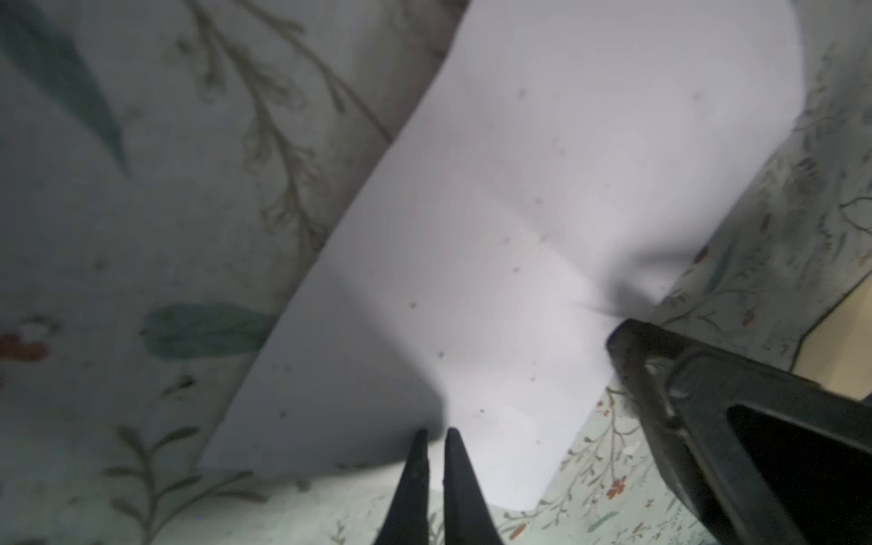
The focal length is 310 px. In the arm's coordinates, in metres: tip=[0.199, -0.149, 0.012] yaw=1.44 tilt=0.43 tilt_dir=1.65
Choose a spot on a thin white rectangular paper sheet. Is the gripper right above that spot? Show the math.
Thin white rectangular paper sheet: at (601, 120)
Where the gripper would land: (426, 435)
Error right in the image ≈ 0.049 m
Error up in the image ≈ 0.087 m
Image right, in the arm's axes = (cos(yaw), sin(yaw)) = (cos(1.44), sin(1.44)) = (0.130, 0.991)
Image up, in the arm's axes = (-sin(yaw), cos(yaw)) = (-0.991, 0.130)
Move = error right × image right + error up × image up = 0.049 × (0.130, 0.991) + 0.087 × (-0.991, 0.130) = (-0.080, 0.060) m
New position = tip + move = (0.199, -0.149) + (-0.080, 0.060) = (0.119, -0.089) m
Length of the move = √((-0.080)² + 0.060²) = 0.100 m
Lined up (within 0.02 m)? 0.100 ≥ 0.02, so no
